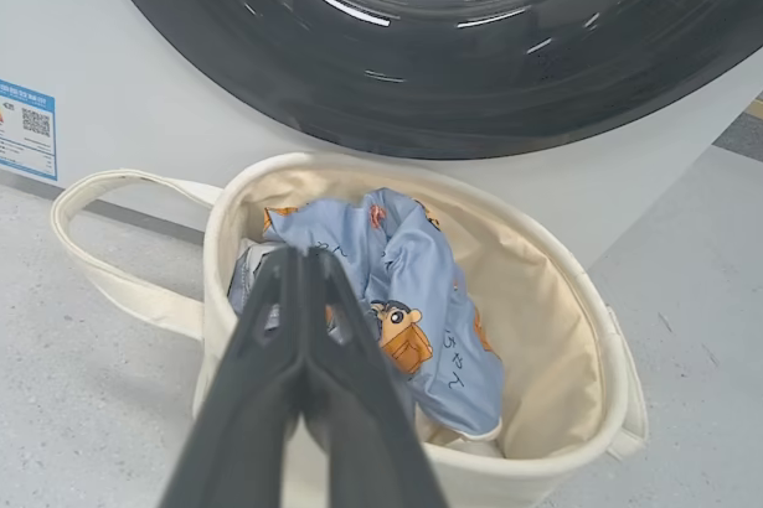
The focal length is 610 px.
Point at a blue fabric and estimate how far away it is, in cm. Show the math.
Location: (387, 242)
Opposite edges: (321, 198), (500, 394)
Span in pixels = sqrt((500 - 321)**2 + (394 - 198)**2) = 265 px
True span ~ 20.6 cm
Depth = focal length * true span / span in pixels = 610 * 20.6 / 265 = 47.4 cm
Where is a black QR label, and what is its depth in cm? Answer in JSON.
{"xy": [34, 122], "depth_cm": 59.2}
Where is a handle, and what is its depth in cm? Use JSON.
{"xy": [144, 297], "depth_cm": 41.1}
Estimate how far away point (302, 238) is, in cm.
46.9
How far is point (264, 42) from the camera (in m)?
0.449
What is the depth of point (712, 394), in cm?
79.7
